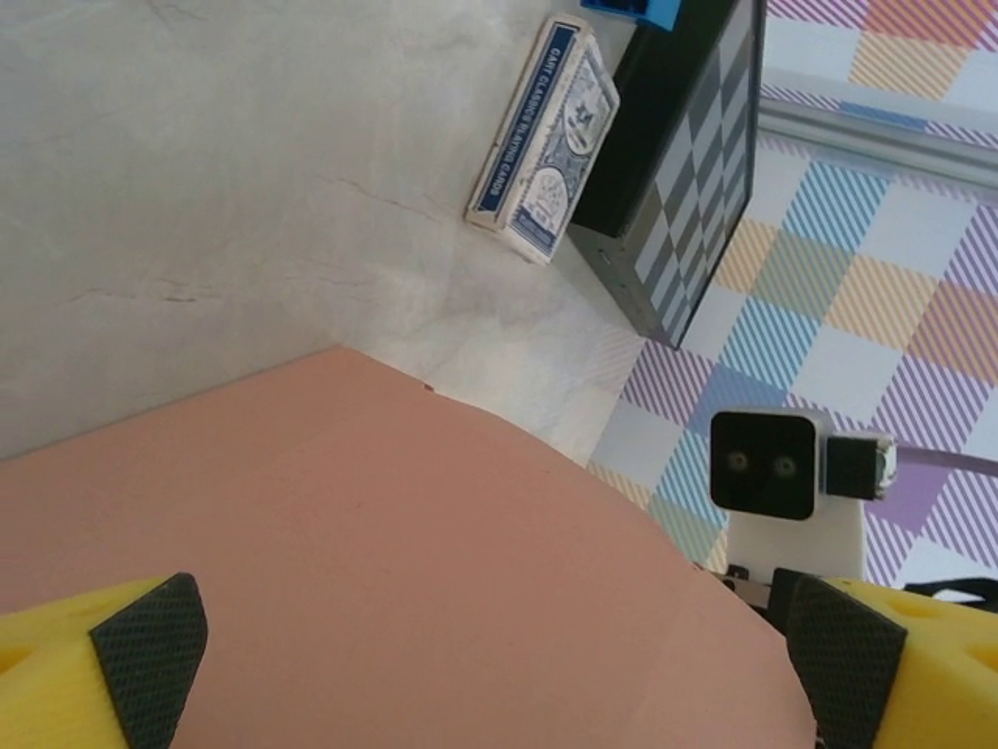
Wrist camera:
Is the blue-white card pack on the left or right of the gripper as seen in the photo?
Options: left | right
right
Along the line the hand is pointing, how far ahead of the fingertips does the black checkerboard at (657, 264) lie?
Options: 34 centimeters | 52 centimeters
34 centimeters
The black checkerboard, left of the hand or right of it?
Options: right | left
right
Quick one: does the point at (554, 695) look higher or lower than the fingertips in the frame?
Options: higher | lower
lower
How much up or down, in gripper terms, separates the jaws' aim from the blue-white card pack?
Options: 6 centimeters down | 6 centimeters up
6 centimeters up
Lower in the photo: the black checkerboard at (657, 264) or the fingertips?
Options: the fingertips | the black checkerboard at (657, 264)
the fingertips
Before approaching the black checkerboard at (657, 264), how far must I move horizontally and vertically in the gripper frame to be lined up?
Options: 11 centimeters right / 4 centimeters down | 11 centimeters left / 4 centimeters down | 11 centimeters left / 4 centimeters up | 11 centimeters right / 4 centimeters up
11 centimeters right / 4 centimeters down
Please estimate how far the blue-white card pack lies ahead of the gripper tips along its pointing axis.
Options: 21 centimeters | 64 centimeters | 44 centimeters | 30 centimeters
21 centimeters
